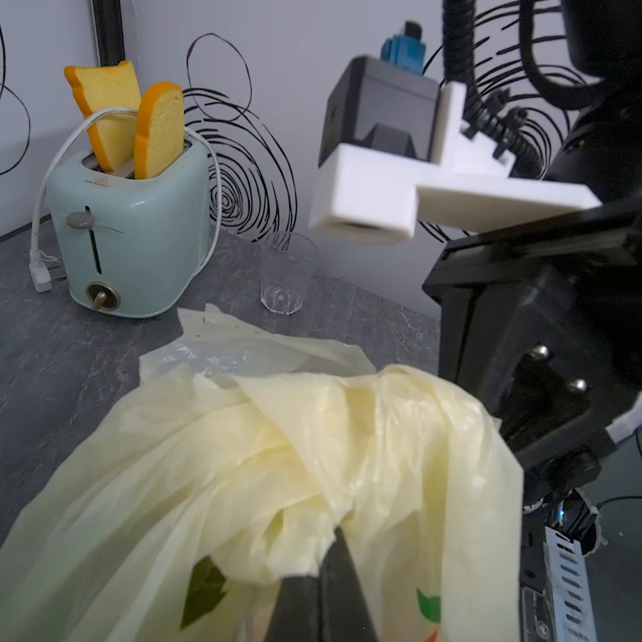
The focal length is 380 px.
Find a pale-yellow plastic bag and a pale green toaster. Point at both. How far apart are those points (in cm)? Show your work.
Pale-yellow plastic bag: at (421, 460), depth ≈ 9.5 cm
Pale green toaster: at (132, 227), depth ≈ 41.7 cm
Difference across the image ≈ 26.2 cm
Depth difference = 41.7 - 9.5 = 32.2 cm
Straight-line distance = √(difference across the image² + depth difference²) = √(26.2² + 32.2²) = 41.5 cm
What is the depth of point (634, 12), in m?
0.118
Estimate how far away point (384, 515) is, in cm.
9.1
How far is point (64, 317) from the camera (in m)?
0.490
